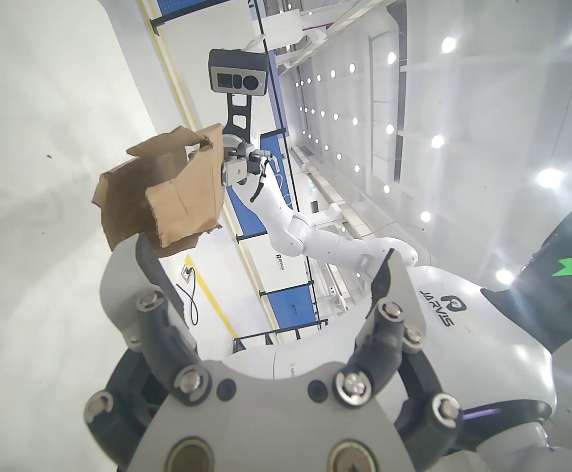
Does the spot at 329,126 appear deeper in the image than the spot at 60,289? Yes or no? Yes
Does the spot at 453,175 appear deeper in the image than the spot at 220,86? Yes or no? Yes
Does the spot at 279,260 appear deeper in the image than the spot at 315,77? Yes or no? No
